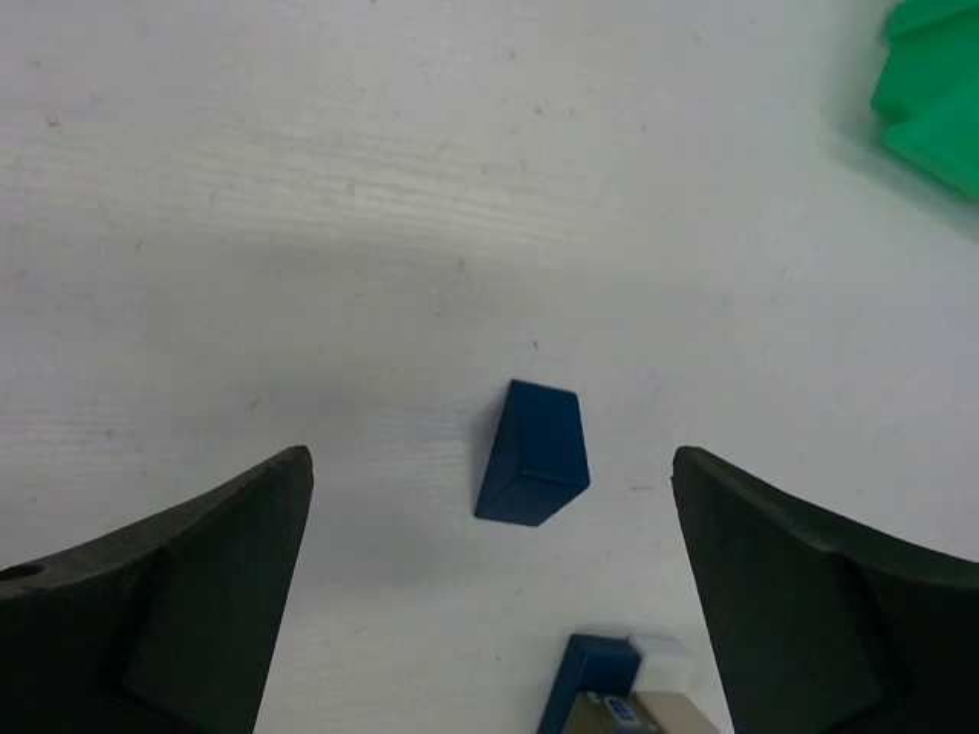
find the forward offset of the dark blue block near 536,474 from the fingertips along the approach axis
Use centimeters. 2.4 centimeters
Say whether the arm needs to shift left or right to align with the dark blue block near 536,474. right
